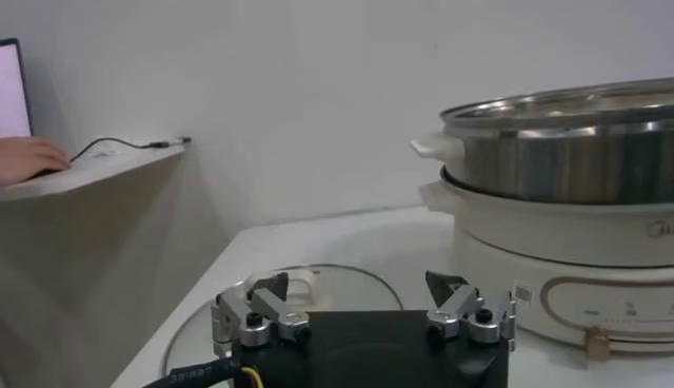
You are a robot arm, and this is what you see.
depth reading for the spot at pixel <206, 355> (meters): 0.391
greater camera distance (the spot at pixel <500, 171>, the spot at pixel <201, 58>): spot at pixel <201, 58>
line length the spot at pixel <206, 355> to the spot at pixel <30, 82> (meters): 0.754
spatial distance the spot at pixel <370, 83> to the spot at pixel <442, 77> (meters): 0.146
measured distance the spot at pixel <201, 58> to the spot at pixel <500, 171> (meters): 0.637
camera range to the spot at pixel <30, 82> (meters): 0.738
